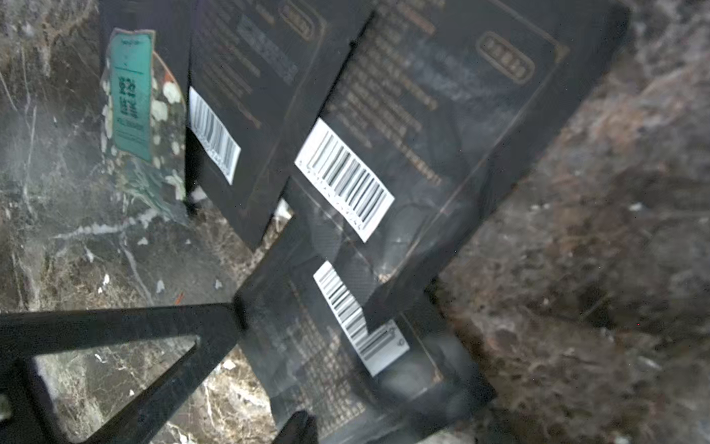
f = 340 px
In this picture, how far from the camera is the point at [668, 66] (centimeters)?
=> 6.2 centimeters
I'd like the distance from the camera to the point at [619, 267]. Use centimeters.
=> 7.1 centimeters
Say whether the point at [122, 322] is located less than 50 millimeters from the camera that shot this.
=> no
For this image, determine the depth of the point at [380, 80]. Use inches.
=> 3.8 inches
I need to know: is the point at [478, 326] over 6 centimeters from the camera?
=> yes
